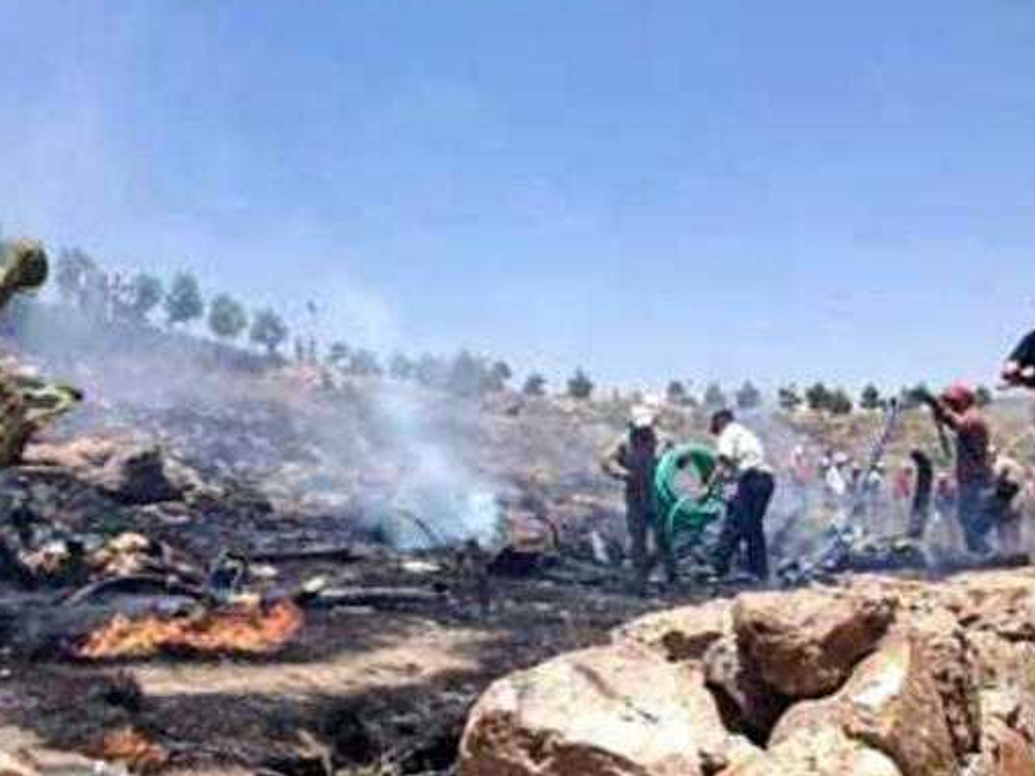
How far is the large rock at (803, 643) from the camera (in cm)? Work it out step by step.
Opposite edges: (733, 630), (895, 617)
Real size ≈ 37.8 cm
Apparent size = sqrt((895 - 733)^2 + (630 - 617)^2) = 163 px
Focal length ≈ 1470 px
Distance from the camera = focal length * real size / apparent size = 1470 * 37.8 / 163 = 340.9 cm
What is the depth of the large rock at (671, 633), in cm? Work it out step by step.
Opposite edges: (611, 640), (732, 618)
Real size ≈ 32.9 cm
Apparent size = sqrt((732 - 611)^2 + (640 - 618)^2) = 123 px
Distance from the camera = focal length * real size / apparent size = 1470 * 32.9 / 123 = 393.2 cm
